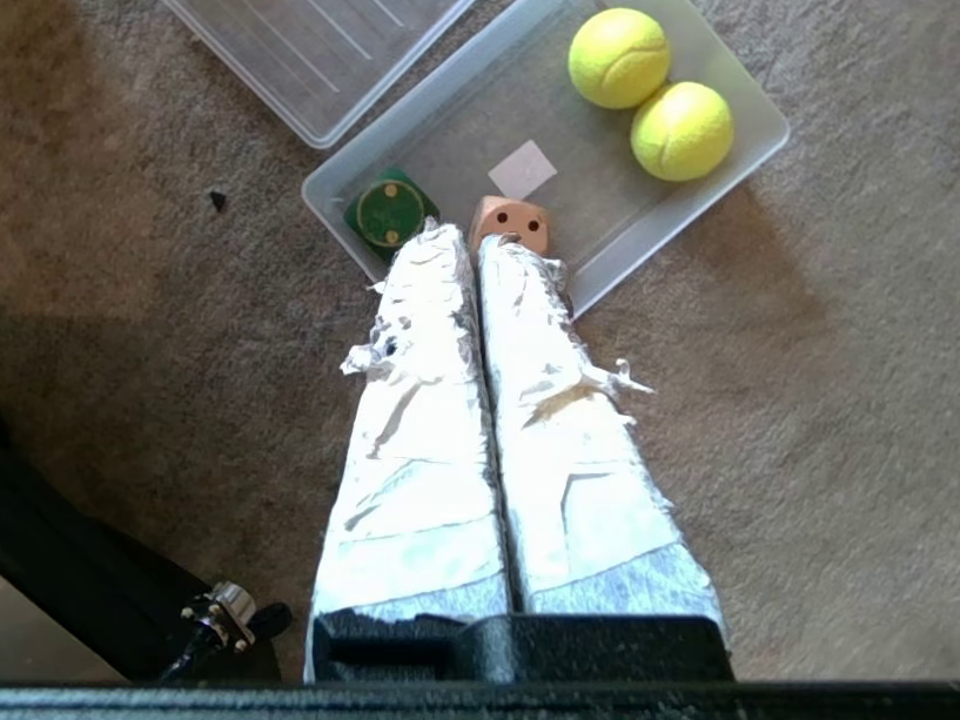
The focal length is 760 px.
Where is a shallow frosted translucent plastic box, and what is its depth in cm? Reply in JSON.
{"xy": [494, 101], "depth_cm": 56.1}
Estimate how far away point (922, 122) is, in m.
0.566
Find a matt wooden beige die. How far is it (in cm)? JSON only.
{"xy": [504, 216], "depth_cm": 51.4}
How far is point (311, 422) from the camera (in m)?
0.579
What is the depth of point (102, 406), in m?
0.583
